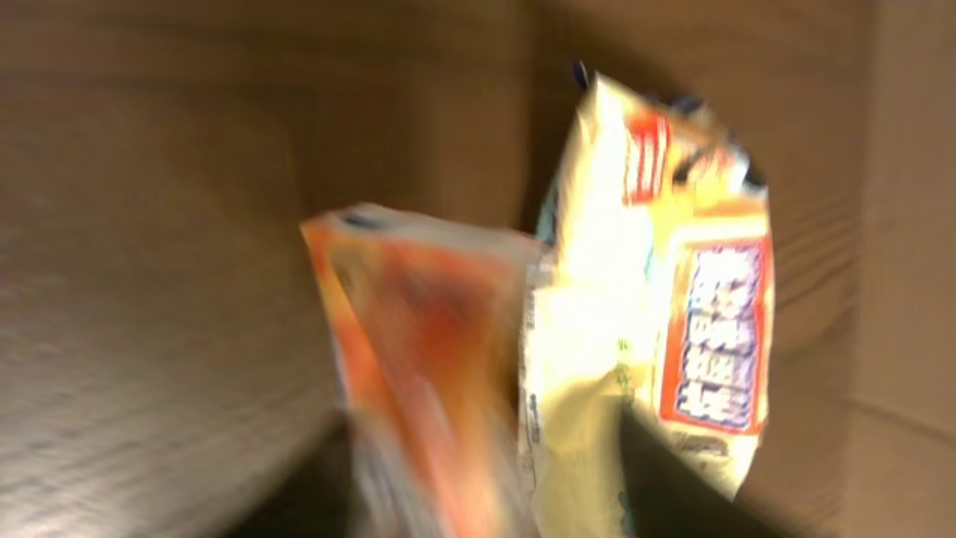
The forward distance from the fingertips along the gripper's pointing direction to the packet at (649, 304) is 10.5 cm.
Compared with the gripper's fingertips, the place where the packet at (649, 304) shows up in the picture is higher.
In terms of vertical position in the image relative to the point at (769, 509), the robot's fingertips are further up.
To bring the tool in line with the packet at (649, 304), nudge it right.
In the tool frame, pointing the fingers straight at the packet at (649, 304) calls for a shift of 7.2 cm right and 2.7 cm down.
